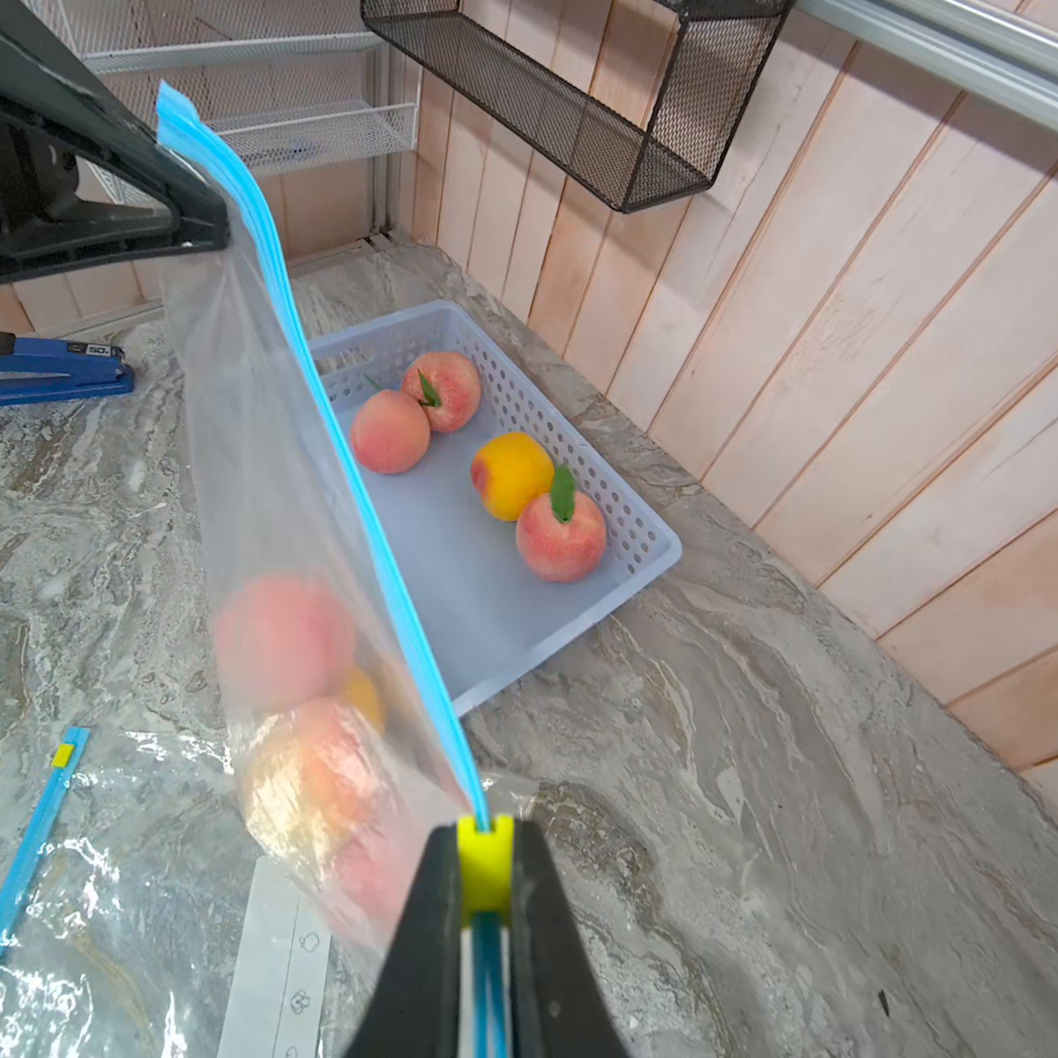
How far does the camera sit from the orange-red peach at (562, 548), in inches? Answer in JSON. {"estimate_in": 19.3}
Any idea how wide the yellow fruit at (510, 465) is, in inches? Answer in JSON. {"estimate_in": 2.7}
How much distance lies between the blue-and-black stapler at (4, 368) and the pink peach at (392, 428), point to point, in inches? Answer in JSON. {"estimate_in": 14.0}
